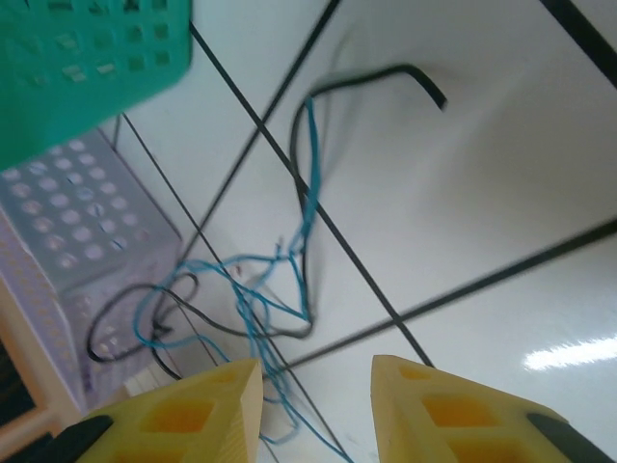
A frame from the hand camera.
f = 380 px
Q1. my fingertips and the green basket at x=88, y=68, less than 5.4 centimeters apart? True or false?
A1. False

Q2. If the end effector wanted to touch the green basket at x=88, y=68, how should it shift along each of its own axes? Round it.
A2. Left by 8 centimeters / up by 7 centimeters / forward by 8 centimeters

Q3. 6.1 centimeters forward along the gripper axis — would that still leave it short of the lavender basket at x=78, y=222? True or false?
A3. True

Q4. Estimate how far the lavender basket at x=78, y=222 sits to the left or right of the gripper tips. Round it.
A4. Left by 14 centimeters

